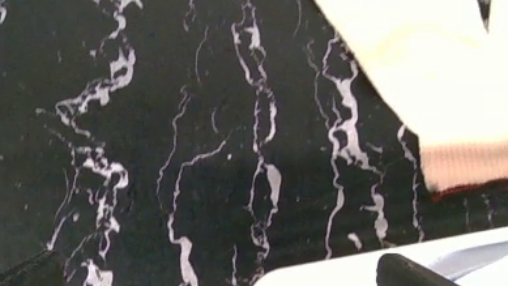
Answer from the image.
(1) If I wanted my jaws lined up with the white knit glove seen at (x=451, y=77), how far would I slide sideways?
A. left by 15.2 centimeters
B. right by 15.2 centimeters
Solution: B. right by 15.2 centimeters
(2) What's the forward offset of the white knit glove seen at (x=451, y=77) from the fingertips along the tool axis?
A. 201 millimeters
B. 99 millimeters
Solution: A. 201 millimeters
